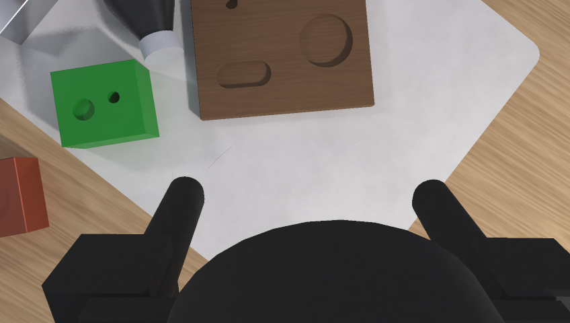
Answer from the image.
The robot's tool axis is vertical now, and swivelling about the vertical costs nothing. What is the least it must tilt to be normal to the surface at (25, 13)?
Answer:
~90°.
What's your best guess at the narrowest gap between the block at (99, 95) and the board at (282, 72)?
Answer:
~3.7 cm.
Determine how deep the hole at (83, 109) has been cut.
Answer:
~0.4 cm.
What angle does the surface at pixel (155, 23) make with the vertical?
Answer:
~60°.
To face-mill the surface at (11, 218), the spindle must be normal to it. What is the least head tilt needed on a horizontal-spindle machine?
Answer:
~90°.
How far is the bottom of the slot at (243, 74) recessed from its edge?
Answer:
~0.4 cm.
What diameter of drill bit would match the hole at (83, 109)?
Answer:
~1.6 cm.
